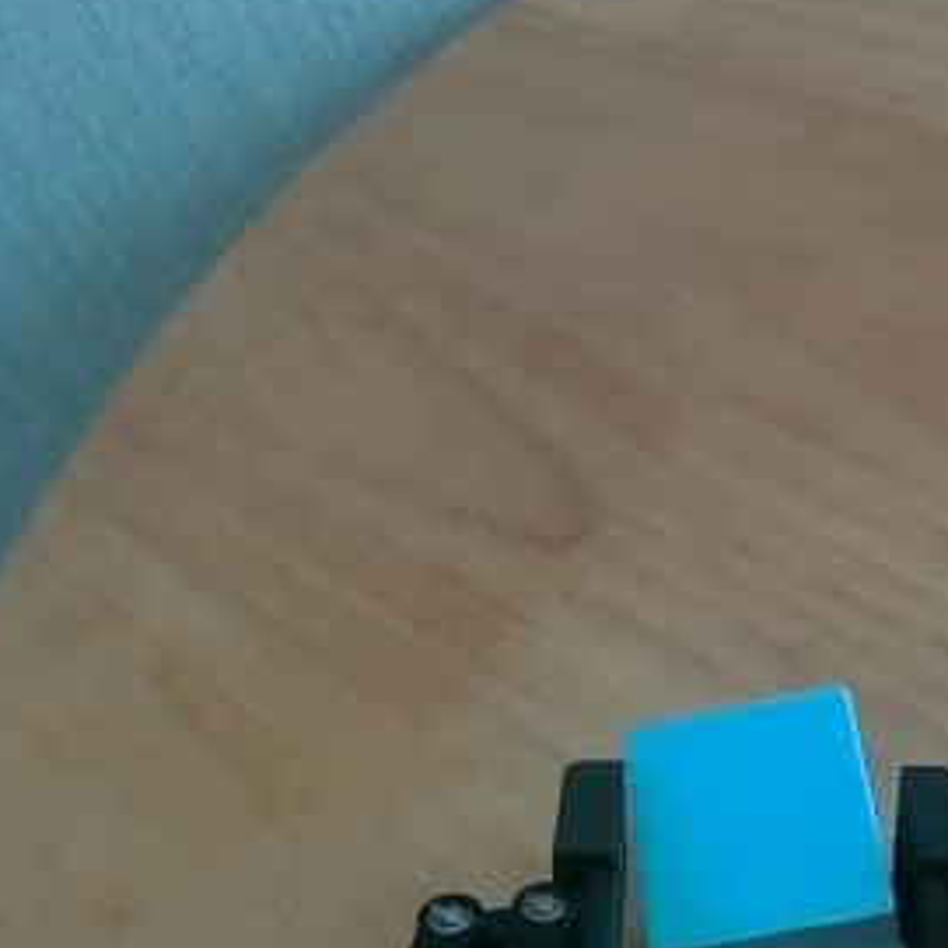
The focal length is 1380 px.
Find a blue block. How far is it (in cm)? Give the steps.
Location: (767, 897)
Edges: (638, 874), (879, 830)
Apparent size = sqrt((879 - 638)^2 + (874 - 830)^2) = 245 px
Physical size: about 2.8 cm
Depth = focal length * physical size / apparent size = 1380 * 2.8 / 245 = 15.8 cm
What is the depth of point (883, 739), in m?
0.203
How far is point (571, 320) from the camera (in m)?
0.261
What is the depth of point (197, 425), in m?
0.263
